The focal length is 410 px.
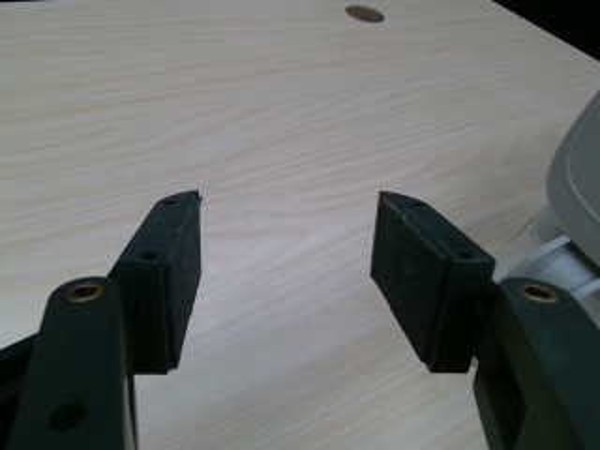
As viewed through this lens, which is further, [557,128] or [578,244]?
[557,128]

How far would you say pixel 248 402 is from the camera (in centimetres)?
18.4

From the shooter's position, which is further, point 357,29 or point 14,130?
point 357,29

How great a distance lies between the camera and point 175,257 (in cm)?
8.0

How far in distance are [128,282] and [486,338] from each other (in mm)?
69

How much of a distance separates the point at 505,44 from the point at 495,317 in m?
0.568

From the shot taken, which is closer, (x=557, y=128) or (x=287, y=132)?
(x=287, y=132)

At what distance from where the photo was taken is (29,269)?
19.9cm

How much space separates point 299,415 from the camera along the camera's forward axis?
0.186 meters

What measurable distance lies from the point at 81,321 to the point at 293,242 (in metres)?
0.191

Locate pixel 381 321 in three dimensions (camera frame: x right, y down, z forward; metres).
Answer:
(0.044, 0.053, 0.229)

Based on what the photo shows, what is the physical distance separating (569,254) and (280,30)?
373 mm

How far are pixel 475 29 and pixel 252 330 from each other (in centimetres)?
53.5

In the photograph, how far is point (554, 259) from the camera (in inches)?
6.51

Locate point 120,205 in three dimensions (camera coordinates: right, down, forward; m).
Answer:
(-0.110, -0.012, 0.240)

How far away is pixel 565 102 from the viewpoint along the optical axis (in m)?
0.458

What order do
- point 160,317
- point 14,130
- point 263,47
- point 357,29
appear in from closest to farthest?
point 160,317, point 14,130, point 263,47, point 357,29

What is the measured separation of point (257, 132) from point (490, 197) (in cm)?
18.4

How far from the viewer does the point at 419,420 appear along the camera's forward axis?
198 mm

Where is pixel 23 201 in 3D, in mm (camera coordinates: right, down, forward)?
(-164, -14, 225)

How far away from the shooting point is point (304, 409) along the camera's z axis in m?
0.188

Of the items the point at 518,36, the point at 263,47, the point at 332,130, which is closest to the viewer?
the point at 332,130

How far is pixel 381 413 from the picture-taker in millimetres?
196
